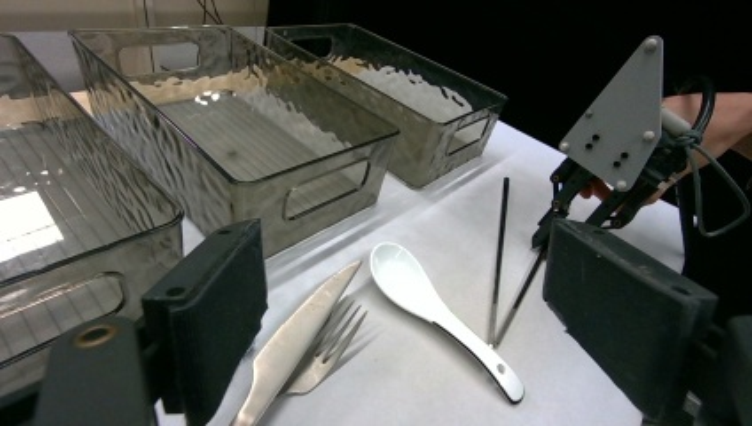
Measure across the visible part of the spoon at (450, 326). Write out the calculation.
Real size ≈ 13.5 cm
Opposite edges: (373, 249), (522, 398)
Size in the image = √((522 − 373)² + (398 − 249)²) = 211 px
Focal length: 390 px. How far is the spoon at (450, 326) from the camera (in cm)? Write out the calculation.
Distance from the camera = focal length × real size / size in the image = 390 × 13.5 / 211 = 25.0 cm
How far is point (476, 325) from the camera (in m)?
0.28
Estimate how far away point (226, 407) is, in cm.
19.9
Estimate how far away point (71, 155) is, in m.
0.31
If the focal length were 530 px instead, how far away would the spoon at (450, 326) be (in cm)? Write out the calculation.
Distance from the camera = focal length × real size / size in the image = 530 × 13.5 / 211 = 33.9 cm
